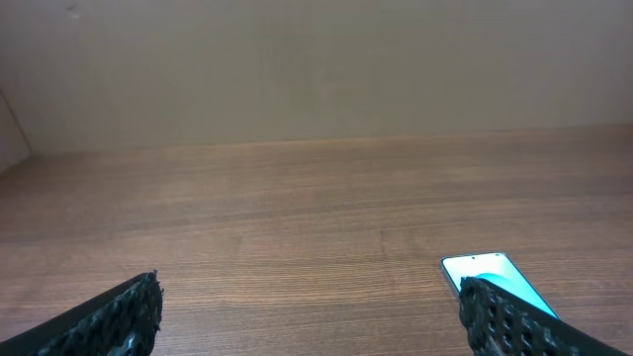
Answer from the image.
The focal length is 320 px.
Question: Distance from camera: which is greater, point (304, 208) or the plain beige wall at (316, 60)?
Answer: the plain beige wall at (316, 60)

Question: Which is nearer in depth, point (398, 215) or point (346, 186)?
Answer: point (398, 215)

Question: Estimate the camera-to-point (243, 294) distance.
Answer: 31.2 cm

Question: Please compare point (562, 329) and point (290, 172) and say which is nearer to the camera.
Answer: point (562, 329)

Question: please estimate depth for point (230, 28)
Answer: 52.6 cm

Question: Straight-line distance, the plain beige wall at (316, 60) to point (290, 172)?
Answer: 20.2 cm

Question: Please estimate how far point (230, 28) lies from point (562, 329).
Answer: 57.3 cm

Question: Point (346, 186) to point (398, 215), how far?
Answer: 9.5 cm

